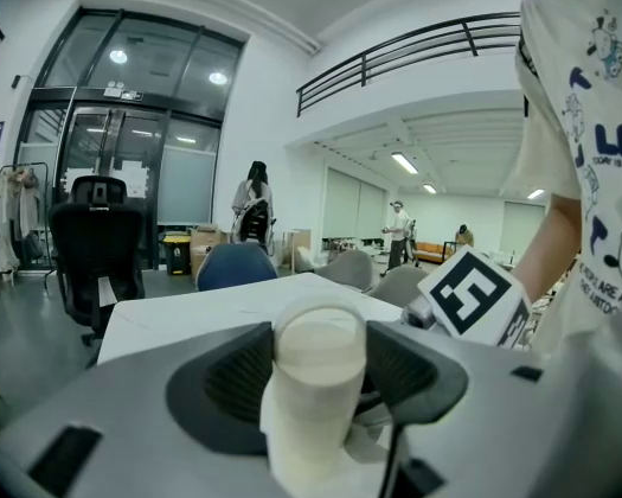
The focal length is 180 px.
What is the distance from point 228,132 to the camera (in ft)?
7.928

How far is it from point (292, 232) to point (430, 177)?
3852 mm

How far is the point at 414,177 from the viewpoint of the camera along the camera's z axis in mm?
4418

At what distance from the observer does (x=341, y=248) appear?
13.959ft

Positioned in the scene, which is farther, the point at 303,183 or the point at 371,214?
the point at 371,214

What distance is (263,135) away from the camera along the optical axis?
276.7cm

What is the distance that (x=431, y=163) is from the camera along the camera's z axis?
3192 mm

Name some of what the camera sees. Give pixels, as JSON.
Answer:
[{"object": "container", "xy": [320, 389]}]

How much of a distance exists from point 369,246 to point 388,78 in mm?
4297

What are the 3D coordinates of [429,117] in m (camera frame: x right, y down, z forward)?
(1.680, -1.852, 1.845)

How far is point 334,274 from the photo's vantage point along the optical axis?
1263mm

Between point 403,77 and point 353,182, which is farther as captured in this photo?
point 353,182

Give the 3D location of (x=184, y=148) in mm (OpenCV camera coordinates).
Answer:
(-2030, -1541, 2246)

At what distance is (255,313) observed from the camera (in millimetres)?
437

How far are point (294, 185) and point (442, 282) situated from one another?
11.566ft

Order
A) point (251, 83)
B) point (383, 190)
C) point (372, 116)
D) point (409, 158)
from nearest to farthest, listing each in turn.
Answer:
point (372, 116), point (251, 83), point (409, 158), point (383, 190)

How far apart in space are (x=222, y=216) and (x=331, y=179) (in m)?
2.608

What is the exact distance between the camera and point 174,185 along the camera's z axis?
230.9 cm
